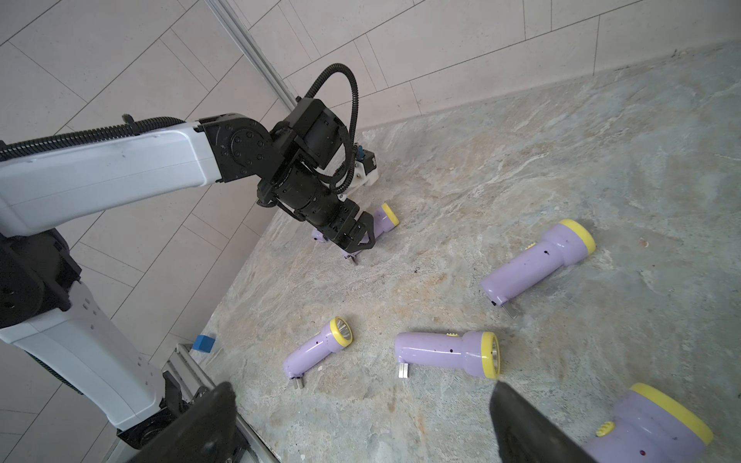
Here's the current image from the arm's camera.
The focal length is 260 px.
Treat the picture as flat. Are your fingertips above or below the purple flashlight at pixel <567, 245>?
below

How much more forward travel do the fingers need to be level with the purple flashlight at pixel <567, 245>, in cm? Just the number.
20.1

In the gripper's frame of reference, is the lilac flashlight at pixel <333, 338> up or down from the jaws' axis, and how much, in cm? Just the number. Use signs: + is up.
-21.1

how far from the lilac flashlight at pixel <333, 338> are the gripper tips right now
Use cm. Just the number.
32.0

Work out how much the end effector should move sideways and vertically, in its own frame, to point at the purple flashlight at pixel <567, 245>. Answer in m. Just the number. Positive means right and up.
(0.233, -0.042)

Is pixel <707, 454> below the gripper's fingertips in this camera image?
yes

